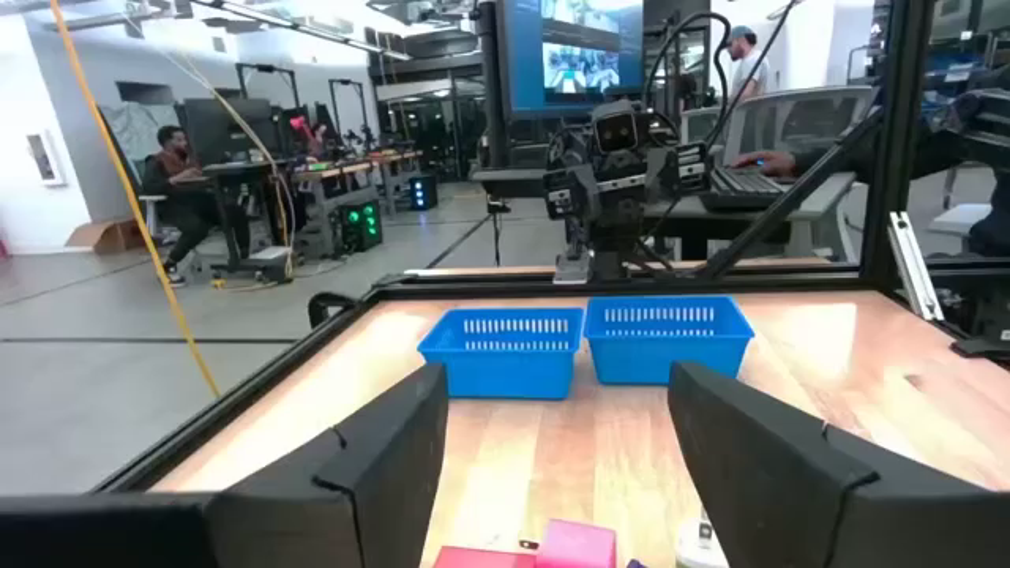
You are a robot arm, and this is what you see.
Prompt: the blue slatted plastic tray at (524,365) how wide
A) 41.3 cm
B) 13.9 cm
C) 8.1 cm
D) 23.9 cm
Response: B

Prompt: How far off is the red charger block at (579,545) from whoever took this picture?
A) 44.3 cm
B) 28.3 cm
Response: B

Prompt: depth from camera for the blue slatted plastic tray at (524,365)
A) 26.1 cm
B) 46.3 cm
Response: B

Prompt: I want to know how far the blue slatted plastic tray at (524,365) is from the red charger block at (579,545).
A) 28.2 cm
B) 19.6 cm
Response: B

